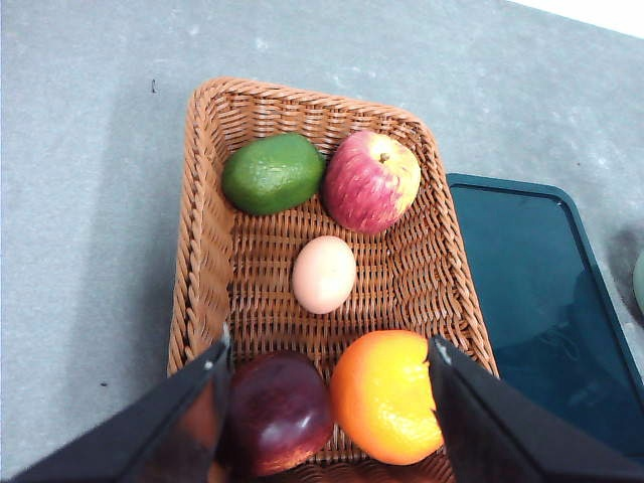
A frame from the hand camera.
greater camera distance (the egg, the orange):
the egg
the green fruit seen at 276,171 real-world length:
3in
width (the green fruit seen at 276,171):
2in
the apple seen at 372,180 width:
3in
